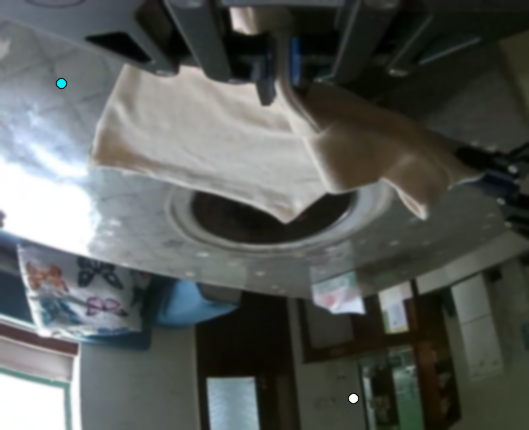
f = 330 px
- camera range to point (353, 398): 2.695 m.
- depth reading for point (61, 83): 0.249 m.
